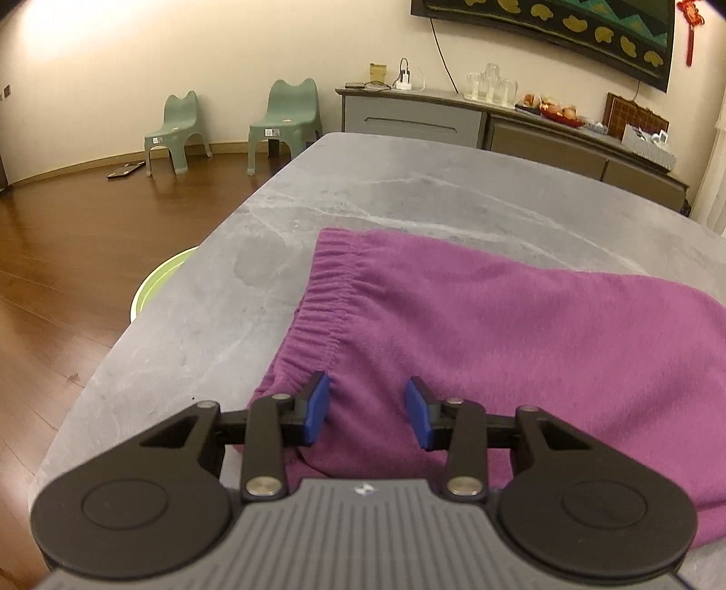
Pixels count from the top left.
Please report the distance between the lens and the grey sideboard at pixel <453, 123>. Use meters. Digits only.
Answer: 1.228
Give the pixel coordinates of a grey marble table.
Answer: <345, 191>
Order the spot at pixel <207, 62> and the spot at pixel <539, 146> by distance to the camera: which is closest?
Answer: spot at pixel <539, 146>
